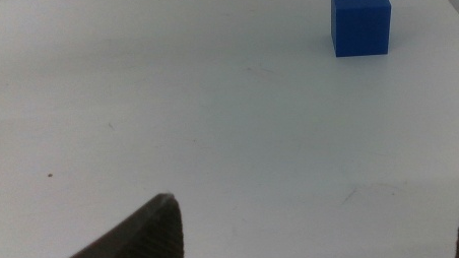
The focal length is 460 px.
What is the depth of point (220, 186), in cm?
31.6
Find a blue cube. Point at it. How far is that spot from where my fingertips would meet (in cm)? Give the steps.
Where the fingertips would meet: pixel (318, 228), depth ~ 11.9 cm
Blue cube: pixel (361, 6), depth ~ 42.2 cm
Ahead = object depth - fingertip depth = 42.2 - 11.9 = 30.3 cm
Right of the fingertips ~ 5.8 cm
Down from the fingertips ~ -12.2 cm
Straight-line distance = sqrt(ahead**2 + right**2 + down**2) = sqrt(30.3**2 + 5.8**2 + (-12.2)**2) = 33.2 cm
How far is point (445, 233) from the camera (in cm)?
27.3
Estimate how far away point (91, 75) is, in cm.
44.7
